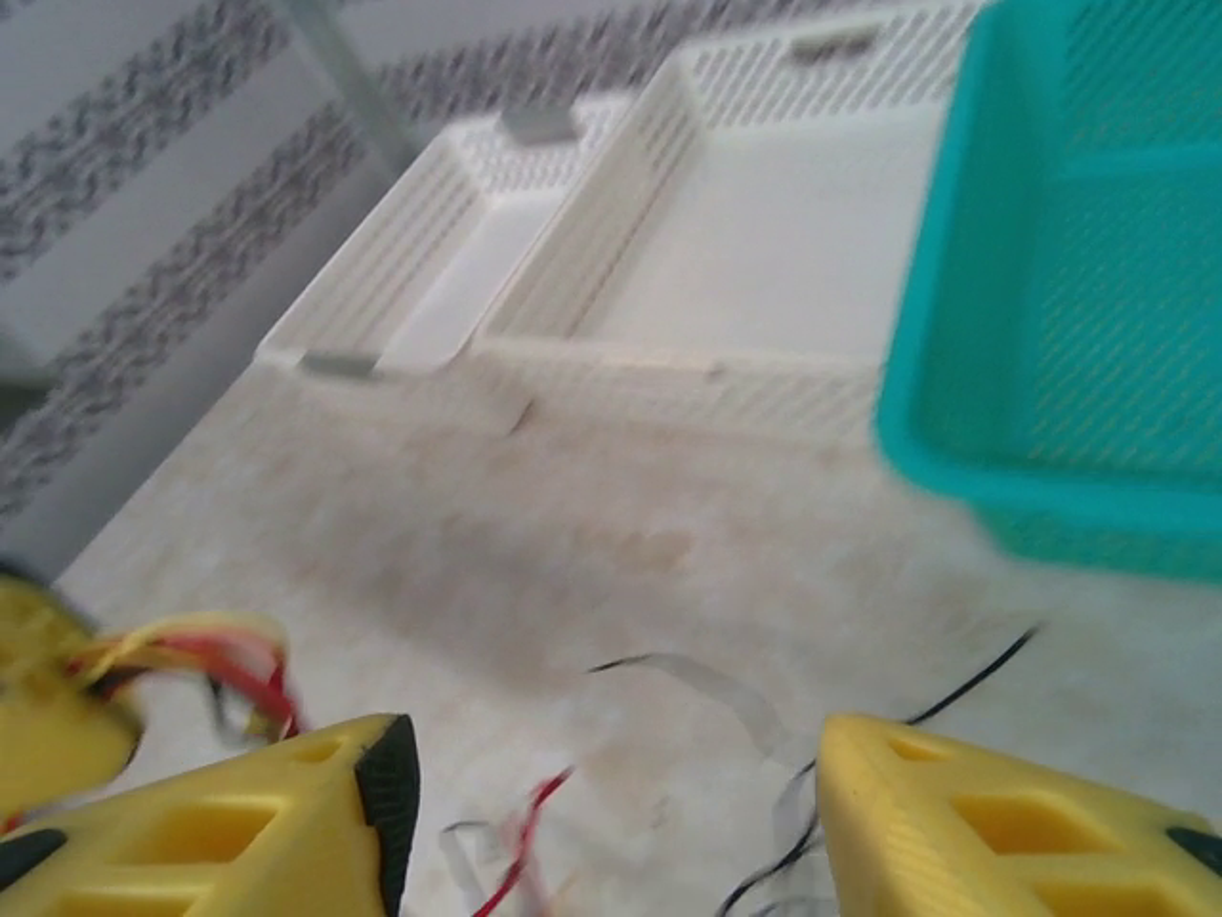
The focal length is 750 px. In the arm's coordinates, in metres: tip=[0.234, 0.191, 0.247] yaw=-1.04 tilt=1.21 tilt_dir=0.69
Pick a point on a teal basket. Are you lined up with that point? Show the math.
Teal basket: at (1051, 400)
Going straight down, the gripper lands: below the image
Gap right in the image: about 0.140 m
Gap up in the image: about 0.231 m
Image right, in the arm's axes = (cos(yaw), sin(yaw)) = (cos(-1.04), sin(-1.04)) = (0.506, -0.862)
Image up, in the arm's axes = (-sin(yaw), cos(yaw)) = (0.862, 0.506)
Move = gap right * image right + gap up * image up = 0.140 * (0.506, -0.862) + 0.231 * (0.862, 0.506) = (0.270, -0.004) m
New position = tip + move = (0.234, 0.191) + (0.270, -0.004) = (0.504, 0.187) m
Distance to move = sqrt(0.270^2 + (-0.004)^2) = 0.270 m
Lined up (within 0.02 m)? 0.270 >= 0.02, so no
